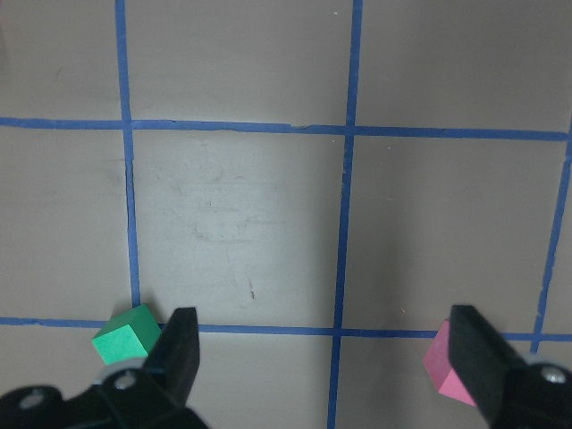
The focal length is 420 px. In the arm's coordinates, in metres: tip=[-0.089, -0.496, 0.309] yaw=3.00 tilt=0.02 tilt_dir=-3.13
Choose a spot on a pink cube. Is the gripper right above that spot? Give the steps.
Pink cube: pixel (448, 383)
Going straight down, the gripper lands at: (305, 191)
Error right in the picture ≈ 0.149 m
Error up in the picture ≈ -0.205 m
Picture right, in the arm's axes = (cos(yaw), sin(yaw)) = (cos(3.00), sin(3.00)) = (-0.990, 0.141)
Picture up, in the arm's axes = (-sin(yaw), cos(yaw)) = (-0.141, -0.990)
Move = error right × picture right + error up × picture up = 0.149 × (-0.990, 0.141) + (-0.205) × (-0.141, -0.990) = (-0.119, 0.224) m
Target = tip + move = (-0.089, -0.496) + (-0.119, 0.224) = (-0.208, -0.272) m
Length of the move = √((-0.119)² + 0.224²) = 0.254 m
Lined up (within 0.02 m)? 0.254 ≥ 0.02, so no
